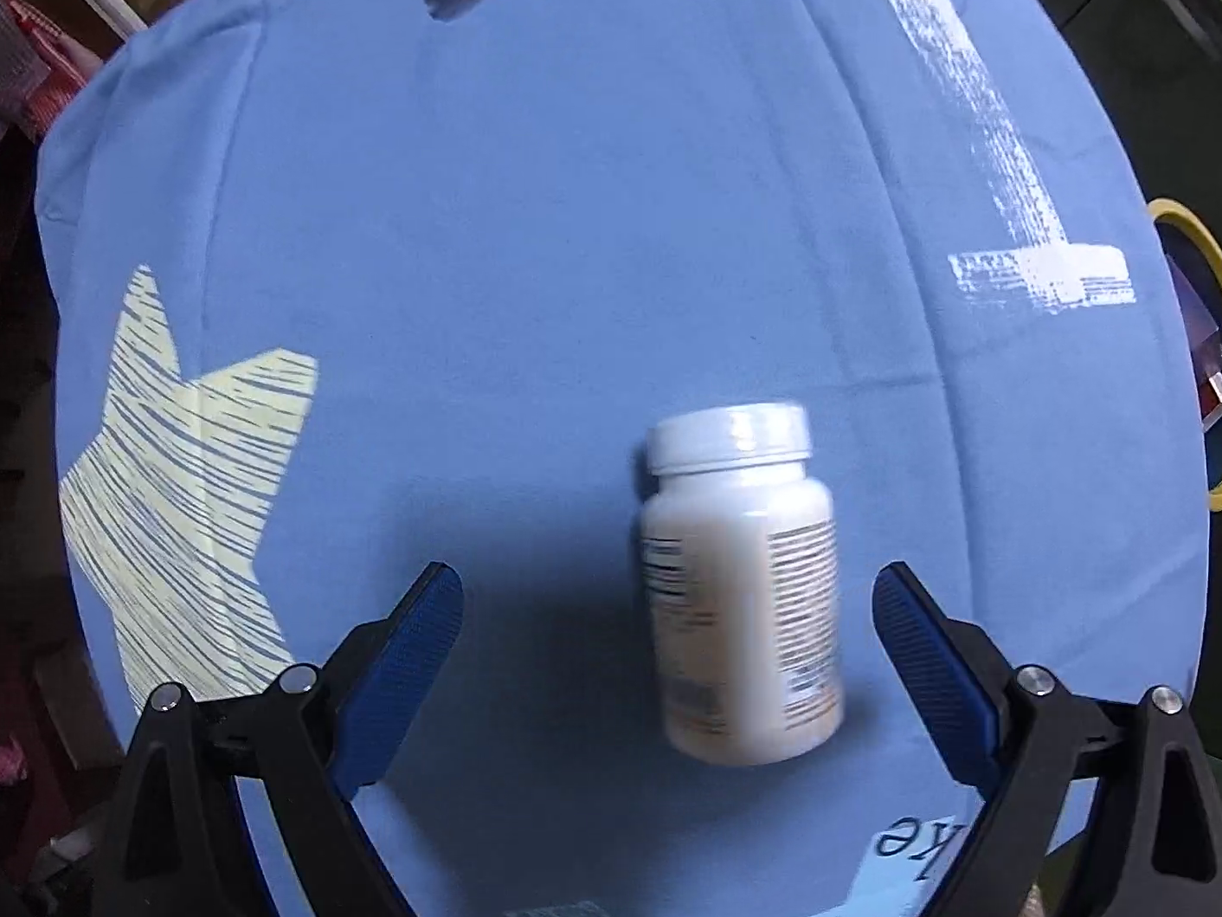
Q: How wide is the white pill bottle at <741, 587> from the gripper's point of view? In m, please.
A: ~0.044 m
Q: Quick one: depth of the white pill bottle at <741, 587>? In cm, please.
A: ~10.6 cm
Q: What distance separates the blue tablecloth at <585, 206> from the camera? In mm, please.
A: ~157 mm
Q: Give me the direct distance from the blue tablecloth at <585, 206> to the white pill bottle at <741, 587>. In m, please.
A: ~0.122 m
